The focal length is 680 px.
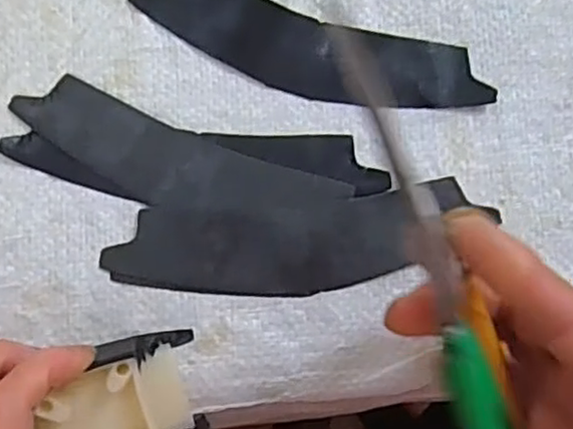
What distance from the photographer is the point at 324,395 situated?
0.277 meters

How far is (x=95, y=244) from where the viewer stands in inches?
10.80

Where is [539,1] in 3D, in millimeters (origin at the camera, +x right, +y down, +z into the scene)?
(111, -94, 307)

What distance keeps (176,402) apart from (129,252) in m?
0.063

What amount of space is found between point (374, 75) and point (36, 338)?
0.178 metres

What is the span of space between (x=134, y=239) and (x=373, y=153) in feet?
0.346

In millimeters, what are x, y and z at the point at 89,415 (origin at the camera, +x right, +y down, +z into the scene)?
(-76, 78, 261)

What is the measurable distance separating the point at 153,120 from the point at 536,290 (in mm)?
171

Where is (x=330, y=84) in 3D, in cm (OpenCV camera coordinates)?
(1.9, -5.6, 29.5)

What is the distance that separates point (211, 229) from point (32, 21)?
0.380ft

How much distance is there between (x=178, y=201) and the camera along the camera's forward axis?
277 mm

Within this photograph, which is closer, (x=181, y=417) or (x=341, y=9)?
(x=181, y=417)

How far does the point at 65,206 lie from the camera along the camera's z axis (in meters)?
0.276

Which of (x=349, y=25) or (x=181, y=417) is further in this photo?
(x=349, y=25)

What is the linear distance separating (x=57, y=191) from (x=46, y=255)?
26 mm

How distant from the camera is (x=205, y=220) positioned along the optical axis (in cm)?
27.5

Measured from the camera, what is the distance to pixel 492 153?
0.297 m

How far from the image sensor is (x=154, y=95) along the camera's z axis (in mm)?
286

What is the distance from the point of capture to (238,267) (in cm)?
27.4

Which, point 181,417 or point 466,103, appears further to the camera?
point 466,103

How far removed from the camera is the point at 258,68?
0.957ft
